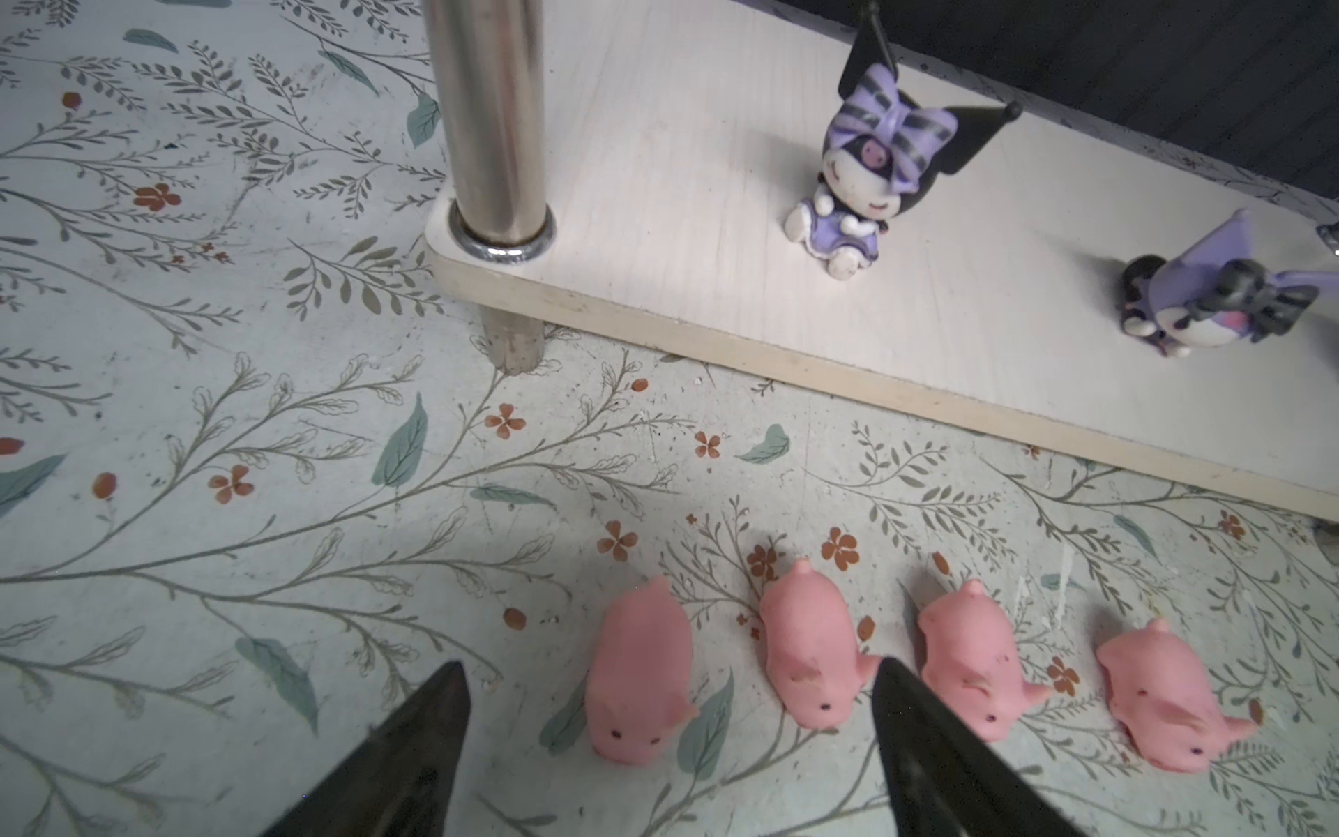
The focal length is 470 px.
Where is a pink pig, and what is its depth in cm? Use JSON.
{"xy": [1164, 704], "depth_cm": 17.7}
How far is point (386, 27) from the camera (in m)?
0.267
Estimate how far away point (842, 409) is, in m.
0.227
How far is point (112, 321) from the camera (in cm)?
16.7
